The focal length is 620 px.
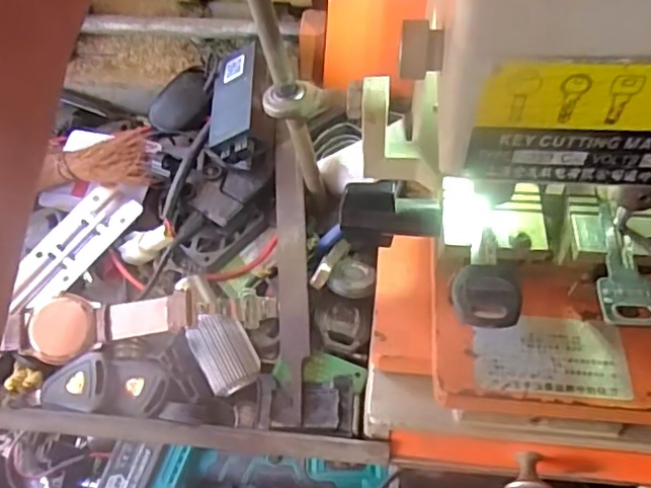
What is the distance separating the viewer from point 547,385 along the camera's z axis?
273mm

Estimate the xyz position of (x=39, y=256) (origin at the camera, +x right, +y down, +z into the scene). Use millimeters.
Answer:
(-170, 8, 362)

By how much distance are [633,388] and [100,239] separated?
290 mm

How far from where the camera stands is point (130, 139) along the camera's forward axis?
36.5 cm

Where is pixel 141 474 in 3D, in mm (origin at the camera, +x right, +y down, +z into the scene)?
(-187, 234, 622)

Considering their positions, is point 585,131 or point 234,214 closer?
point 585,131

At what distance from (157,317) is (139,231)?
0.233ft

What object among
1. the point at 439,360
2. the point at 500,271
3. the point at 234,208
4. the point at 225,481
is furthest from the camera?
the point at 225,481

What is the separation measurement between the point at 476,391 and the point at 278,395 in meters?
0.111

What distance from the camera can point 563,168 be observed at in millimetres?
224

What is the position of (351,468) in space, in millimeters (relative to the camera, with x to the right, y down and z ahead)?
(25, 217, 601)

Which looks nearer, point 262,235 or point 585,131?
point 585,131

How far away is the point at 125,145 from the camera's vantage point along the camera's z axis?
0.364 m

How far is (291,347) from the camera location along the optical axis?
0.340 metres

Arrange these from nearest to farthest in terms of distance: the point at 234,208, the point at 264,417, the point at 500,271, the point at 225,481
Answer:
the point at 500,271 → the point at 264,417 → the point at 234,208 → the point at 225,481

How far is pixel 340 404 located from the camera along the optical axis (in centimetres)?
32.8

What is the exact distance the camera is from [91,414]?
325mm

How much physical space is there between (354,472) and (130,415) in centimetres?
32.9

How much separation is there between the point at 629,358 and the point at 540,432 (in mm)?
53

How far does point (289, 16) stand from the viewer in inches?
17.68

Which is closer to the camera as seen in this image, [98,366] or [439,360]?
[439,360]

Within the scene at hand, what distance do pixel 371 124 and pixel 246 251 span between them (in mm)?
118

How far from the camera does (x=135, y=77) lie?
1.452ft
